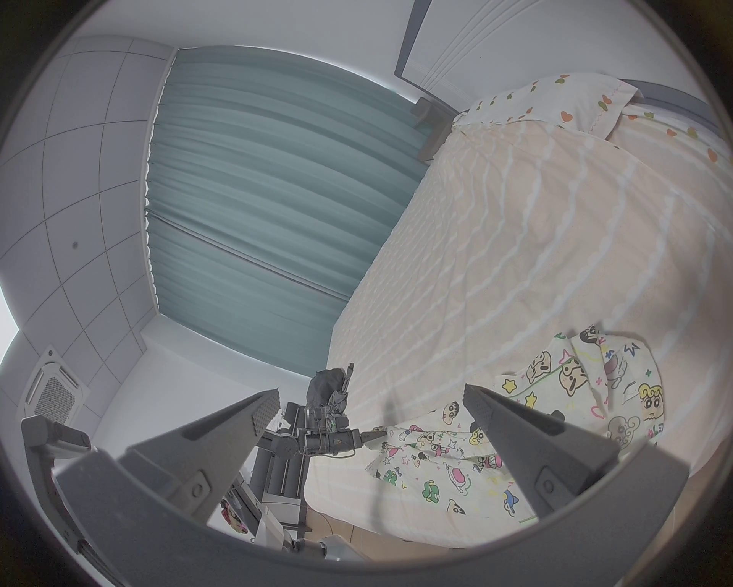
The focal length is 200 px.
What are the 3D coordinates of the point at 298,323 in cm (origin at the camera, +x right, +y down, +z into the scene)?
(-75.8, 32.9, 213.9)

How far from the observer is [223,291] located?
1.907 m

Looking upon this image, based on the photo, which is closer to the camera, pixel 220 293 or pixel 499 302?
pixel 499 302

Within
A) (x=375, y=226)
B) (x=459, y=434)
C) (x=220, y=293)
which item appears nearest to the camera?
(x=459, y=434)

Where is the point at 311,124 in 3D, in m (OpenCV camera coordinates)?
(-0.396, -1.238, 1.139)

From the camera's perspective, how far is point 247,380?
7.340 ft

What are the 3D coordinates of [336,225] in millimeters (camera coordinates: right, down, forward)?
(-244, -564, 1583)

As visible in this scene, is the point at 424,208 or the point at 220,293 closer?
the point at 424,208

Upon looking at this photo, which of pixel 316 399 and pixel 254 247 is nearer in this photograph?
pixel 316 399

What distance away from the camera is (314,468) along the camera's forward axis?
33.72 inches

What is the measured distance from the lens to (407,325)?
0.656 meters

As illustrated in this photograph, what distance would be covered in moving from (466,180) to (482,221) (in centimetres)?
15.1

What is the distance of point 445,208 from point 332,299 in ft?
4.891

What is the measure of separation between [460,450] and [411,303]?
484mm

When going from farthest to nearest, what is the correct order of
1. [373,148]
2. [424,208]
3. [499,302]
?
[373,148], [424,208], [499,302]

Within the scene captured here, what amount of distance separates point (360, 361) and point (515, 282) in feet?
2.520

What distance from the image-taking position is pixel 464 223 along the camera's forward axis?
52.5 centimetres

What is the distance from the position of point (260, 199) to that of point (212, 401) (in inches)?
91.81

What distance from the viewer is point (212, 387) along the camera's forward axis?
6.354 feet

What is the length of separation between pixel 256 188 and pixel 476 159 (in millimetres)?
1609

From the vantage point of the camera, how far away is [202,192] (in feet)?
4.383

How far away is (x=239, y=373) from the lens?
7.384ft

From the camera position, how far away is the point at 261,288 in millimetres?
1891
